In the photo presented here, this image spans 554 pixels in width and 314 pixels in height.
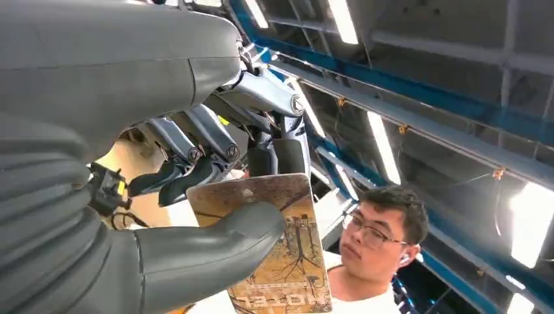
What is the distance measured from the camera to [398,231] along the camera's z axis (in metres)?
0.615

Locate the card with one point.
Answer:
(281, 254)
